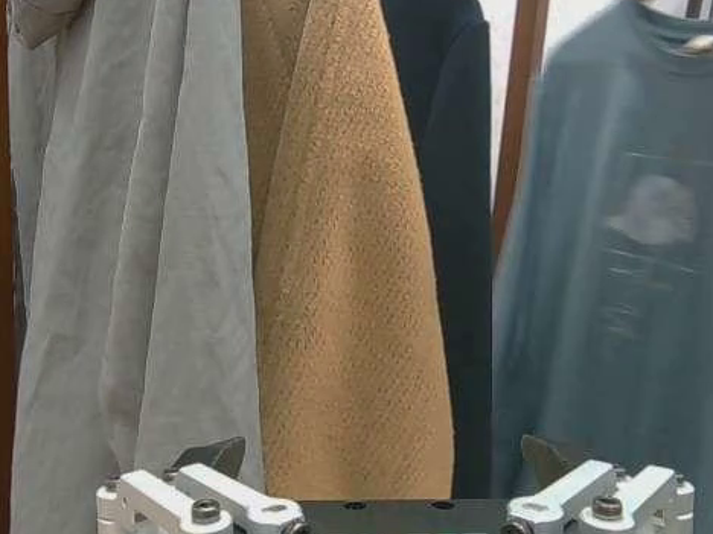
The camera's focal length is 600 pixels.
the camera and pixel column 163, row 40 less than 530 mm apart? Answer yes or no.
yes

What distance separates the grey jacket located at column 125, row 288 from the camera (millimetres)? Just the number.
301

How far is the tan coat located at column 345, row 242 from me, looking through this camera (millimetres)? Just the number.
345

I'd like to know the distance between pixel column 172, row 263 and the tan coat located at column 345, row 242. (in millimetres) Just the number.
100

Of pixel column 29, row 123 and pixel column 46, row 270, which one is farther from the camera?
pixel column 29, row 123

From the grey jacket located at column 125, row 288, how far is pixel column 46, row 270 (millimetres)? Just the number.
105

